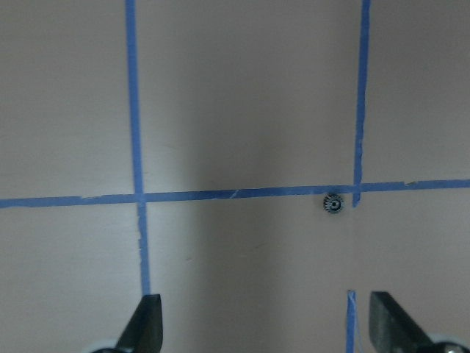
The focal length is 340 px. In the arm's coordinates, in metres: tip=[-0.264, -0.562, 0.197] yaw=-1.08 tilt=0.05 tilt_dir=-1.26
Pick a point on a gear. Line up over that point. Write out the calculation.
Gear: at (333, 204)
Spot straight below the gripper: (239, 204)
Gap right in the image ~ 0.106 m
Gap up in the image ~ -0.002 m
Image right, in the arm's axes = (cos(yaw), sin(yaw)) = (cos(-1.08), sin(-1.08)) = (0.471, -0.882)
Image up, in the arm's axes = (-sin(yaw), cos(yaw)) = (0.882, 0.471)
Move = gap right * image right + gap up * image up = 0.106 * (0.471, -0.882) + (-0.002) * (0.882, 0.471) = (0.048, -0.094) m
New position = tip + move = (-0.264, -0.562) + (0.048, -0.094) = (-0.216, -0.656) m
Length of the move = sqrt(0.048**2 + (-0.094)**2) = 0.106 m
Lined up to begin with (within 0.02 m)? 0.106 >= 0.02, so no
